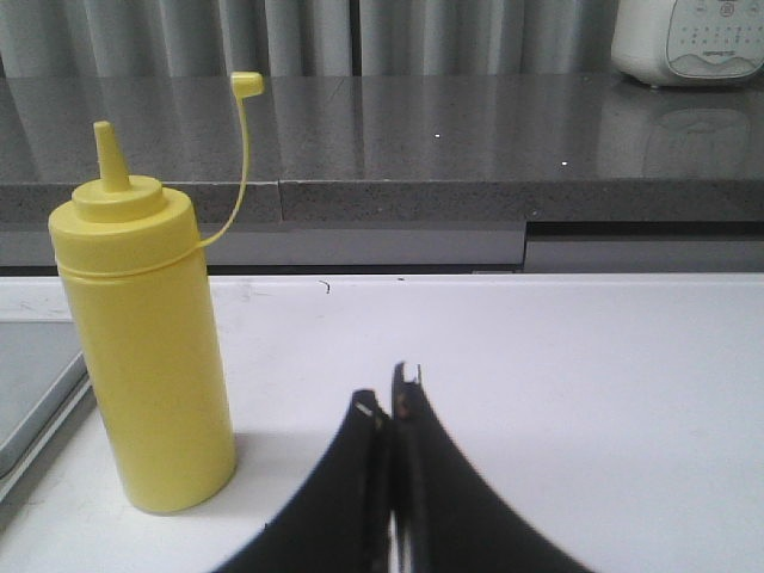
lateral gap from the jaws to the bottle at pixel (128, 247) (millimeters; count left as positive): 110
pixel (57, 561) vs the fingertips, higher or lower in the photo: lower
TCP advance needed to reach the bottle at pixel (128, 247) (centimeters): 14
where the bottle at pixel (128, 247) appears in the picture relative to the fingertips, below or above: above
